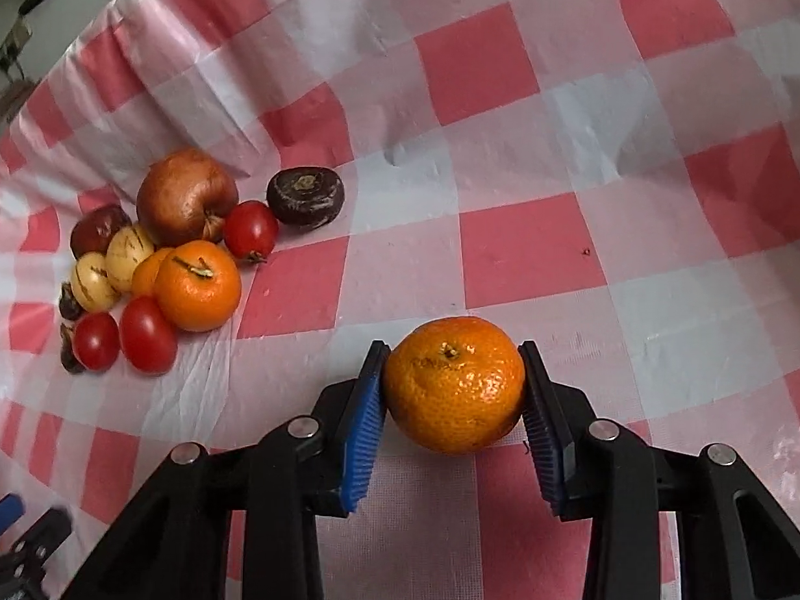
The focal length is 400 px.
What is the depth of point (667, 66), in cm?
15.6
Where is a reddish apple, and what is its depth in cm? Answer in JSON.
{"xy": [184, 197], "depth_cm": 18.8}
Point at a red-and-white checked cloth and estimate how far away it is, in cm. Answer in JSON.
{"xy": [515, 97], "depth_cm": 19.0}
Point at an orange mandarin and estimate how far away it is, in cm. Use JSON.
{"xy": [453, 384], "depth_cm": 9.3}
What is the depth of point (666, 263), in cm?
14.5
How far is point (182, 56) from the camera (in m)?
0.169
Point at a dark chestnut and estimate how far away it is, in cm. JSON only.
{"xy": [306, 197], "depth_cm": 19.6}
